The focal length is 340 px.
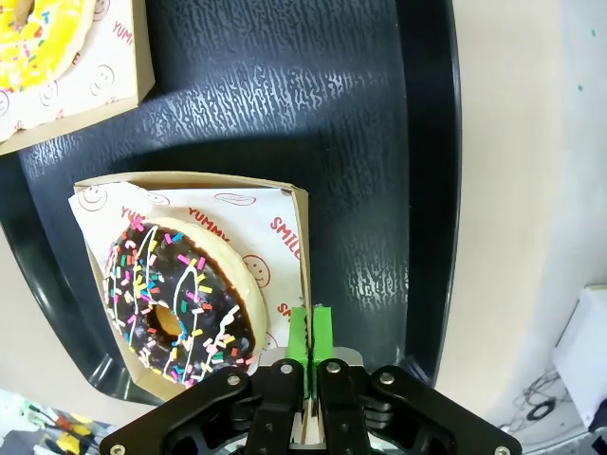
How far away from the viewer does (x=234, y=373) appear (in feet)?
0.323

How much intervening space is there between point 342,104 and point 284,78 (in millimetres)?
31

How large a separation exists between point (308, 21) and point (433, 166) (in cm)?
9.2

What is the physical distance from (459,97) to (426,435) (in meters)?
0.129

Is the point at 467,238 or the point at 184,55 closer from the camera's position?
the point at 184,55

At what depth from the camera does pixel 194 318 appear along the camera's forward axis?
0.145 meters

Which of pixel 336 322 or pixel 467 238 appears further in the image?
pixel 336 322

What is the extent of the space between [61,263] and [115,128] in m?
0.122

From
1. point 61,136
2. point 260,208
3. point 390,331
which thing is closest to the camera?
point 260,208

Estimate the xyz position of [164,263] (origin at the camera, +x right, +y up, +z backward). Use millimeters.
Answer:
(-62, -12, -143)

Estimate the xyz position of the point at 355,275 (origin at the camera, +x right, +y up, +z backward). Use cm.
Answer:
(3.0, -2.3, -20.3)

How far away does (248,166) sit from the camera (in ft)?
0.575

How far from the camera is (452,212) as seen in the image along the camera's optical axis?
155 mm

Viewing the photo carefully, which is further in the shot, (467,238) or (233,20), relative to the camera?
(467,238)

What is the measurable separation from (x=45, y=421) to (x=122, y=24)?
91.7cm

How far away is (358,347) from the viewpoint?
0.758 feet

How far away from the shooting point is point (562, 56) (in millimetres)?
134

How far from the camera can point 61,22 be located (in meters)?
0.110

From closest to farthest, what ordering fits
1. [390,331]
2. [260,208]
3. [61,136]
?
1. [260,208]
2. [61,136]
3. [390,331]

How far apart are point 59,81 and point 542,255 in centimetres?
31.6

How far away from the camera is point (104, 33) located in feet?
0.431

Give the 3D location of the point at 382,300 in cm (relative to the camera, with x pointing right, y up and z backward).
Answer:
(4.9, -4.1, -21.1)

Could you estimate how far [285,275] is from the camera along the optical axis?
0.152m
